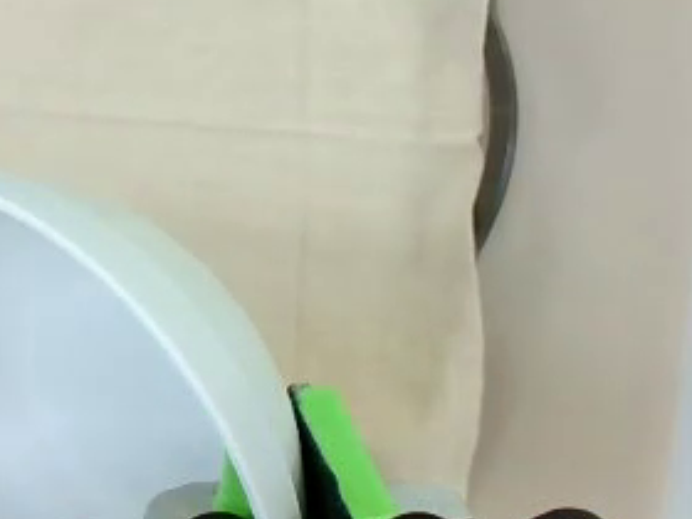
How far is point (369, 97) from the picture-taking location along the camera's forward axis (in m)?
0.41

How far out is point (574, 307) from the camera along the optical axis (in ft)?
1.39

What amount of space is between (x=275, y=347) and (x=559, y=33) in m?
0.20

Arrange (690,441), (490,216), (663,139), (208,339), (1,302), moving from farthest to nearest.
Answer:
1. (690,441)
2. (663,139)
3. (490,216)
4. (1,302)
5. (208,339)

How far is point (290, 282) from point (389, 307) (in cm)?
4.6

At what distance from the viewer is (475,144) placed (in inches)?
15.65

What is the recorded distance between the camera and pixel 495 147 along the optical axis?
38.6 centimetres

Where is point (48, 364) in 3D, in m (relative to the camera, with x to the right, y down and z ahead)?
(-0.063, 0.023, 0.184)

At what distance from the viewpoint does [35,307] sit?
7.00 inches

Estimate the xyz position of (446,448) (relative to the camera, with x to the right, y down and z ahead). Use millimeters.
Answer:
(46, 86, 404)

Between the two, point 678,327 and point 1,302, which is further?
point 678,327

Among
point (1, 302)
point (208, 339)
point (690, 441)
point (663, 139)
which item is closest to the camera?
point (208, 339)

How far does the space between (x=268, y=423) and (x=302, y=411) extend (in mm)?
16

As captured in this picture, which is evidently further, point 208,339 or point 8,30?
point 8,30

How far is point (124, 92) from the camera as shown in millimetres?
406

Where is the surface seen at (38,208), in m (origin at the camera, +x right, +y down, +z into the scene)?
(-0.047, -0.007, 0.132)

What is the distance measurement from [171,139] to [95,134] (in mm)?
37

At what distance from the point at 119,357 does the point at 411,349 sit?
23.8 centimetres

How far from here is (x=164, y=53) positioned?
1.338 feet

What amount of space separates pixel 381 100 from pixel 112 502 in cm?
26.2

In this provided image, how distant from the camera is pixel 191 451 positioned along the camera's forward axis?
7.18 inches

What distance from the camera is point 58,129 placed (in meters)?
0.41

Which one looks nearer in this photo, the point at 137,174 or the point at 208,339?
the point at 208,339
